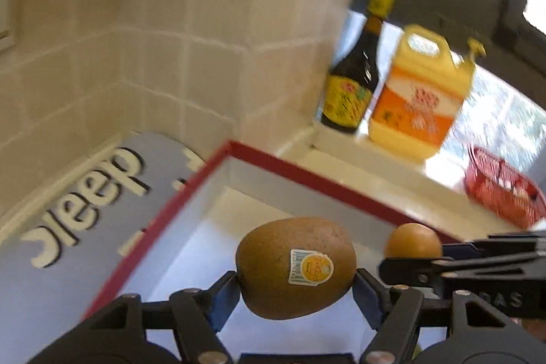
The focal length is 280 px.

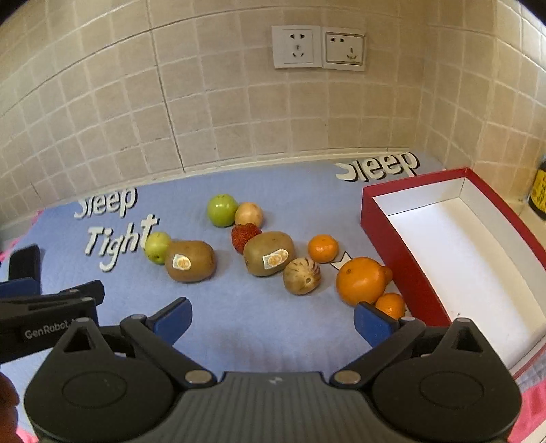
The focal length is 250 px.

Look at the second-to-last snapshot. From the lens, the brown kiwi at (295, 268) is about twelve centimetres away.
